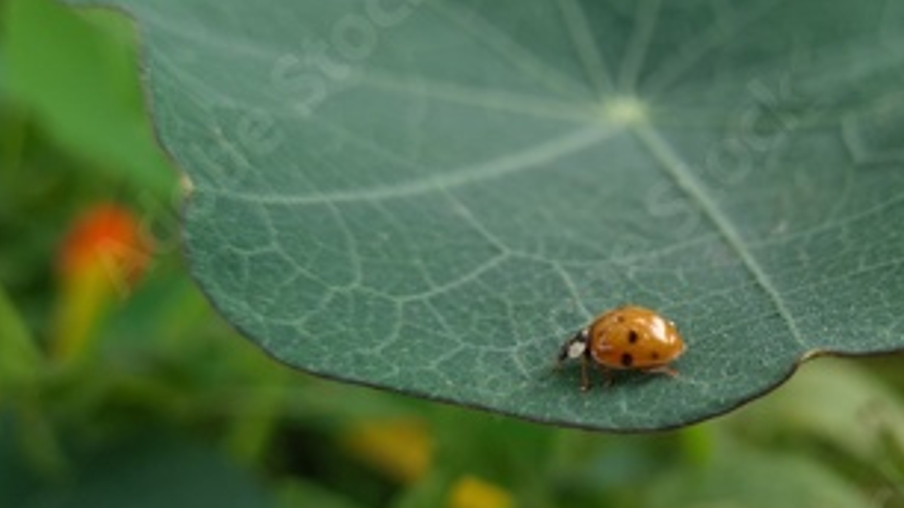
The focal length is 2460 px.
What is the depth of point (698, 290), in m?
0.149
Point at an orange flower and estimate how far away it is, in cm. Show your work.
Location: (96, 273)
Endpoints: (60, 358), (122, 208)
Apparent size = √((122 − 60)² + (358 − 208)²) = 162 px
Physical size ≈ 1.4 cm
Depth = focal length × physical size ÷ apparent size = 2460 × 1.4 ÷ 162 = 21.3 cm
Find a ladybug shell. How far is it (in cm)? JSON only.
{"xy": [633, 341], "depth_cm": 13.8}
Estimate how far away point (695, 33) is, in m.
0.192
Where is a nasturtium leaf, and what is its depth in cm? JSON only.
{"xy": [595, 122], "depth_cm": 18.0}
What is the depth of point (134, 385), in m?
0.204
